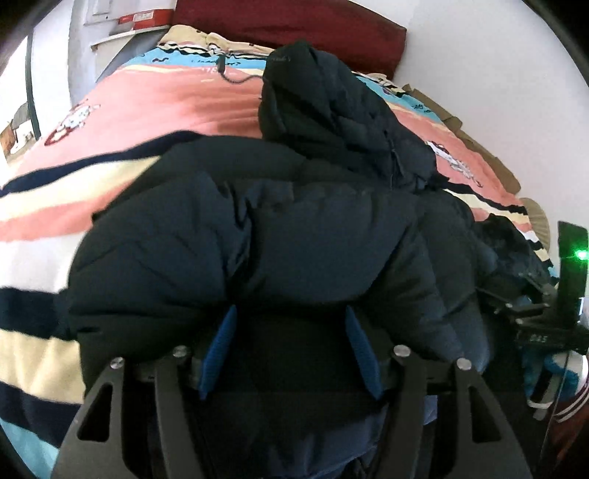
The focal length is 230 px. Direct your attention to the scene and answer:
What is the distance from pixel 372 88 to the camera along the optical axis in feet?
2.693

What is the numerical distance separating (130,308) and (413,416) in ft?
0.369

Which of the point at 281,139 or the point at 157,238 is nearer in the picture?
the point at 157,238

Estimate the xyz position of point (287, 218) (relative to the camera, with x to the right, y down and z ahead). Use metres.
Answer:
(-0.002, -0.014, 0.107)

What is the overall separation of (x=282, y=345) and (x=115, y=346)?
0.251ft

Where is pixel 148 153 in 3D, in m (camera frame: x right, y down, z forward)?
(-0.147, -0.098, 0.183)

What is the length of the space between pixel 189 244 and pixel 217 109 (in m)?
0.284

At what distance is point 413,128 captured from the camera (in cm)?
62.9

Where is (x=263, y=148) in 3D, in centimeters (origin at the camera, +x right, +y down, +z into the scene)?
(-2.2, -7.7, 16.1)

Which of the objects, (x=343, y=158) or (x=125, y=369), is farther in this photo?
(x=343, y=158)

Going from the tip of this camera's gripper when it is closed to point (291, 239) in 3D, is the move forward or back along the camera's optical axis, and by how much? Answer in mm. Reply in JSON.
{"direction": "back", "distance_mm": 25}

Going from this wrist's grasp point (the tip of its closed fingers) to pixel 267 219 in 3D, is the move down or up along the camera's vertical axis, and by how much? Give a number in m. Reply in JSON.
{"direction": "up", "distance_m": 0.048}

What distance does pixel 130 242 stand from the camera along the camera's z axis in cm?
8.4

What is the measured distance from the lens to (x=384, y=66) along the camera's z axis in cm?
108.0

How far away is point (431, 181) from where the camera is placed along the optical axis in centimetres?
29.0

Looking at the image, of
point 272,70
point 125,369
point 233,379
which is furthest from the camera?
point 272,70

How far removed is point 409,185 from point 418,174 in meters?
0.031

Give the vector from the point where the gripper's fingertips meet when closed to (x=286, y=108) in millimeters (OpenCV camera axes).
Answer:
(-4, -166, 52)

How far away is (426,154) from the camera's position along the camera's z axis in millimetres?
253

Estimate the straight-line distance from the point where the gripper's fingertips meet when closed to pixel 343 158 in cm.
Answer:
14.2

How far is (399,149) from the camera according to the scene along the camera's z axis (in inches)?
8.76

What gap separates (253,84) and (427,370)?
0.581 metres

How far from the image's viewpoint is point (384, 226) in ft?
0.373

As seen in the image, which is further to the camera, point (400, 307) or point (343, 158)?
point (343, 158)

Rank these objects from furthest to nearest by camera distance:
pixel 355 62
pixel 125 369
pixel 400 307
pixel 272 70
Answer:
1. pixel 355 62
2. pixel 272 70
3. pixel 400 307
4. pixel 125 369

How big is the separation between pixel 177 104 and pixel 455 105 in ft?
4.378

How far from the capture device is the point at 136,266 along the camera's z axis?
83mm
